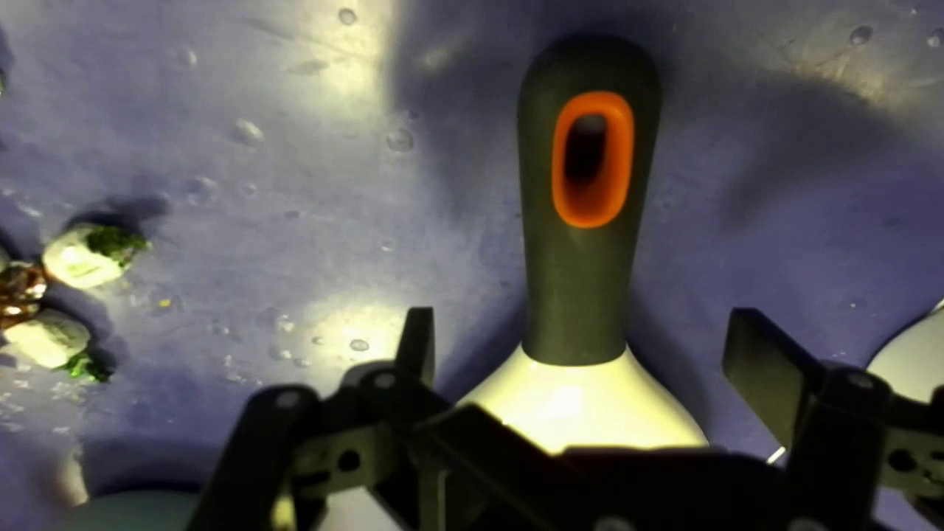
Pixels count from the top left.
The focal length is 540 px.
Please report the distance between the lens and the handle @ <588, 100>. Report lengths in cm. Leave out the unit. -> 13.4
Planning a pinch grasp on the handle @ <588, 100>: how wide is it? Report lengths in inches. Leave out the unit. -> 1.4
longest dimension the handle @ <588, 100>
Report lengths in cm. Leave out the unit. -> 10.7
